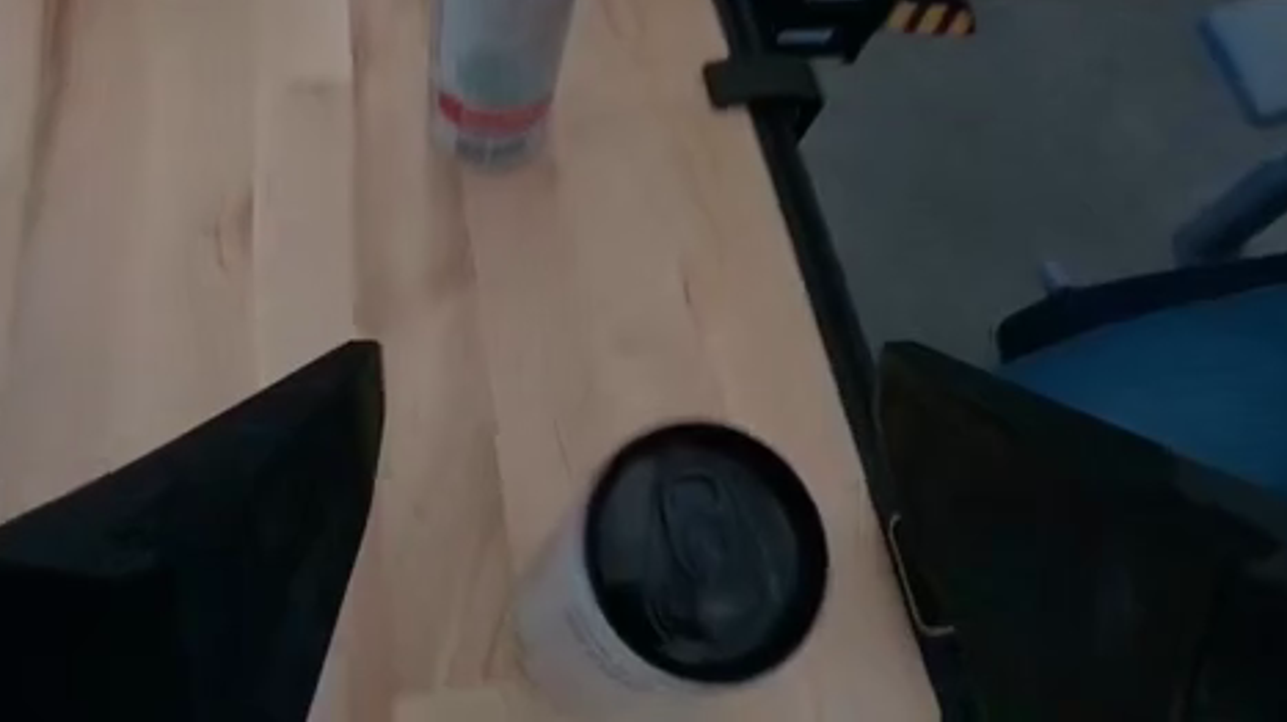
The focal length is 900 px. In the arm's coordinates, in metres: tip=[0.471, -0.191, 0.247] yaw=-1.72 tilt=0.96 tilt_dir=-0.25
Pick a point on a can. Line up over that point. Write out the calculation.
Can: at (671, 596)
Where the gripper would land: (486, 686)
Gap right in the image ≈ 0.026 m
Gap up in the image ≈ -0.004 m
Image right, in the arm's axes = (cos(yaw), sin(yaw)) = (cos(-1.72), sin(-1.72)) = (-0.149, -0.989)
Image up, in the arm's axes = (-sin(yaw), cos(yaw)) = (0.989, -0.149)
Move = gap right × image right + gap up × image up = 0.026 × (-0.149, -0.989) + (-0.004) × (0.989, -0.149) = (-0.008, -0.025) m
Goal = tip + move = (0.471, -0.191) + (-0.008, -0.025) = (0.463, -0.216) m
Length of the move = √((-0.008)² + (-0.025)²) = 0.026 m
Already lined up (within 0.02 m)? 0.026 ≥ 0.02, so no
